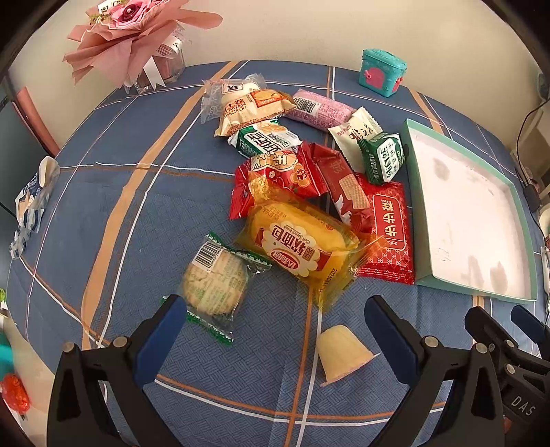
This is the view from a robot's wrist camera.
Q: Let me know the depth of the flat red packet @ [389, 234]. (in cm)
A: The camera is 17.4 cm from the flat red packet @ [389, 234].
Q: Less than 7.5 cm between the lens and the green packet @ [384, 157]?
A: no
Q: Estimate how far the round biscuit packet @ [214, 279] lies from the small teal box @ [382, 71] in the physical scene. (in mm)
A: Somewhere around 427 mm.
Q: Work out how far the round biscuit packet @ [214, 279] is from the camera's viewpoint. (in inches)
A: The camera is 6.0 in from the round biscuit packet @ [214, 279].
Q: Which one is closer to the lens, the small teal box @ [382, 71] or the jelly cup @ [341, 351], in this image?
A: The jelly cup.
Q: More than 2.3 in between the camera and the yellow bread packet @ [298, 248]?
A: yes
